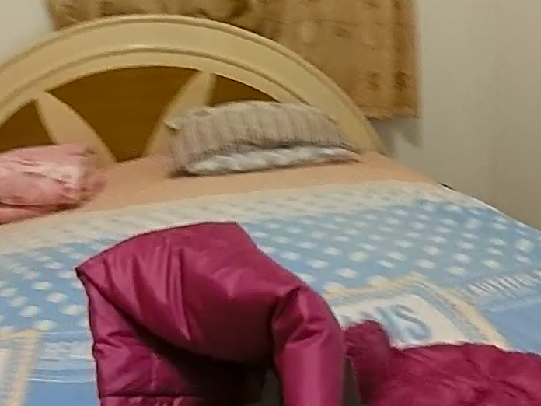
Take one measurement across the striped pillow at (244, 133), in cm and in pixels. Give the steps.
Actual span ≈ 54.2 cm
Opposite edges: (172, 141), (336, 125)
Apparent span = √((336 - 172)² + (141 - 125)²) = 165 px
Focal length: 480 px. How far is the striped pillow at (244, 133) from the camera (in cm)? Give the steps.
Distance = focal length · actual span / apparent span = 480 · 54.2 / 165 = 157.7 cm
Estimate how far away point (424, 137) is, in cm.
199.9
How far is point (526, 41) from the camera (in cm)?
168.6
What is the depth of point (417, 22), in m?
1.804
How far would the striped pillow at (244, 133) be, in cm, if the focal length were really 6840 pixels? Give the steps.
Distance = focal length · actual span / apparent span = 6840 · 54.2 / 165 = 2246.8 cm
